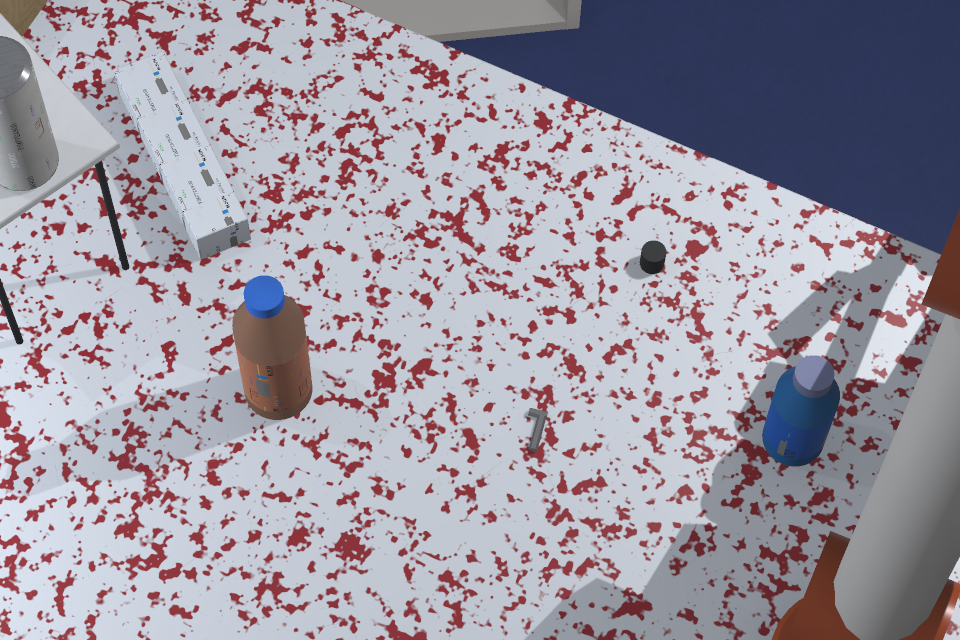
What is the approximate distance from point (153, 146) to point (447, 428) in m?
0.349

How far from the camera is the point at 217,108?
77.43 inches

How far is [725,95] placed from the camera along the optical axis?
2930mm

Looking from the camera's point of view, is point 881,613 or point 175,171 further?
point 175,171

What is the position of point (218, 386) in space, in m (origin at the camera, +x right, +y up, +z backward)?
(-0.213, -0.054, -1.845)

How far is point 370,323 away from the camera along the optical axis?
1.873 m

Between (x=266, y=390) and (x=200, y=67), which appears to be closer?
(x=266, y=390)

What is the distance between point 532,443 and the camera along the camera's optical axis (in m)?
1.818

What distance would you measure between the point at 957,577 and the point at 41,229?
805 millimetres

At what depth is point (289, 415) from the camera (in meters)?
1.829

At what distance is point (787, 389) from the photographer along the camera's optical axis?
68.59 inches

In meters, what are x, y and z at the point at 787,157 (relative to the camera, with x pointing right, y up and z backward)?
(0.392, 0.207, -2.889)

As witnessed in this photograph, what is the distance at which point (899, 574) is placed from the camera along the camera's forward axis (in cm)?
148.8

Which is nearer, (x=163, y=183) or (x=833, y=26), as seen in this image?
(x=163, y=183)

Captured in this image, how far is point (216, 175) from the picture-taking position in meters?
1.894

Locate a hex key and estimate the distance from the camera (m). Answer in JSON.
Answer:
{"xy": [537, 428], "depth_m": 1.824}

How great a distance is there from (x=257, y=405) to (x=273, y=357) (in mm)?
97

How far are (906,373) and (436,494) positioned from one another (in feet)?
1.311

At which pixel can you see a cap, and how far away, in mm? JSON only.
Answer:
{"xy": [652, 257], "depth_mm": 1880}
